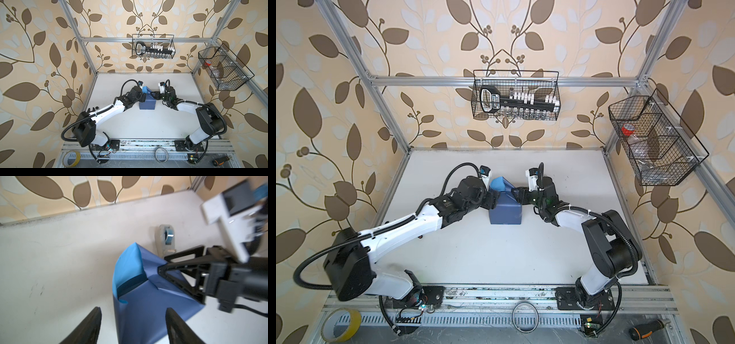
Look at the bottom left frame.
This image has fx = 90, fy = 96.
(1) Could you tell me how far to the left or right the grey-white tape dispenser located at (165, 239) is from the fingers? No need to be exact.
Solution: 0.11 m to the right
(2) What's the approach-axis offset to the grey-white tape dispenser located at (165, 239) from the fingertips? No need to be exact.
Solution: 0.26 m
